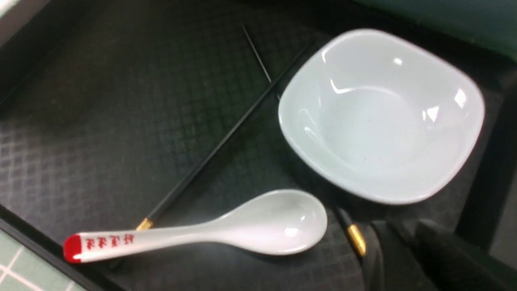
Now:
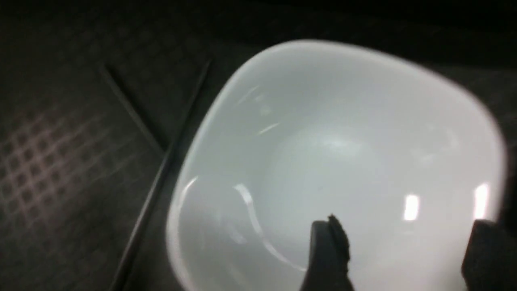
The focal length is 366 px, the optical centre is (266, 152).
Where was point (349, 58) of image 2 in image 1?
[404, 48]
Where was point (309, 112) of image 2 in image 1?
[371, 75]
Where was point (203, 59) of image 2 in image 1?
[308, 38]
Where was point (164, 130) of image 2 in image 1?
[273, 69]
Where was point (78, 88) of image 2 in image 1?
[222, 33]
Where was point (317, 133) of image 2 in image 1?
[371, 90]
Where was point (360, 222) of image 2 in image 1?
[386, 143]
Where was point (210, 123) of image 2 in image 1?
[316, 59]
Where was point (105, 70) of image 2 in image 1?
[243, 28]
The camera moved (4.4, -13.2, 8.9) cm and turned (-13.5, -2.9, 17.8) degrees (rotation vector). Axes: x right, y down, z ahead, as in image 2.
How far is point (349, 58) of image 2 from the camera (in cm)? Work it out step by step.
Same point in image 1: (404, 48)
Lens distortion: small
Corrected for the turn = (404, 48) rotated by (13.5, 2.9, -17.8) degrees = (385, -104)
Disparity in y = -104 - 58 = -162 px
Pixels from centre = -104 - 152 = -256 px
Depth = (focal length * move down - pixels from centre * move ahead) / disparity = (366 * (-13.2) - (-256) * 8.9) / (-162) = (-4831.2 - (-2278.4)) / (-162) = -2552.8 / (-162) = 15.8 cm
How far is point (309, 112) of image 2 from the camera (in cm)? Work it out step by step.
Same point in image 1: (371, 75)
Lens distortion: small
Corrected for the turn = (371, 75) rotated by (13.5, 2.9, -17.8) degrees = (356, -58)
Disparity in y = -58 - 112 = -170 px
Pixels from centre = -58 - 152 = -210 px
Depth = (focal length * move down - pixels from centre * move ahead) / disparity = (366 * (-13.2) - (-210) * 8.9) / (-170) = (-4831.2 - (-1869)) / (-170) = -2962.2 / (-170) = 17.4 cm
